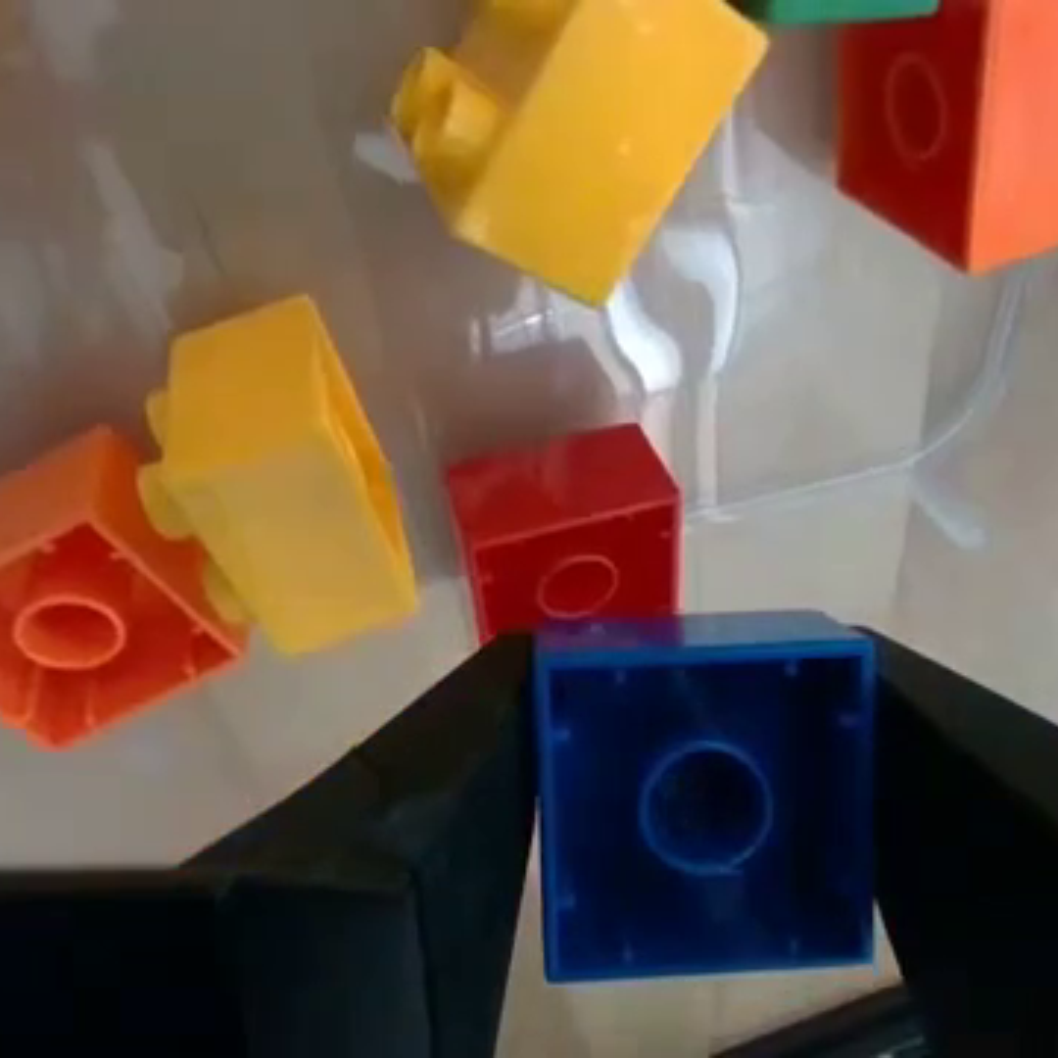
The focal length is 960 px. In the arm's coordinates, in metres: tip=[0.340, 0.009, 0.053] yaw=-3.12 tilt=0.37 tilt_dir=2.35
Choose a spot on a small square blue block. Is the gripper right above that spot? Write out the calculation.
Small square blue block: pixel (706, 794)
Spot straight below the gripper: (678, 693)
Offset right in the picture ≈ -0.003 m
Offset up in the picture ≈ 0.004 m
Picture right, in the arm's axes = (cos(yaw), sin(yaw)) = (cos(-3.12), sin(-3.12)) = (-1.000, -0.022)
Picture up, in the arm's axes = (-sin(yaw), cos(yaw)) = (0.022, -1.000)
Move = offset right × picture right + offset up × picture up = -0.003 × (-1.000, -0.022) + 0.004 × (0.022, -1.000) = (0.003, -0.004) m
New position = tip + move = (0.340, 0.009) + (0.003, -0.004) = (0.343, 0.005) m
Distance to move = √(0.003² + (-0.004)²) = 0.005 m
Lined up (within 0.02 m)? 0.005 < 0.02, so yes
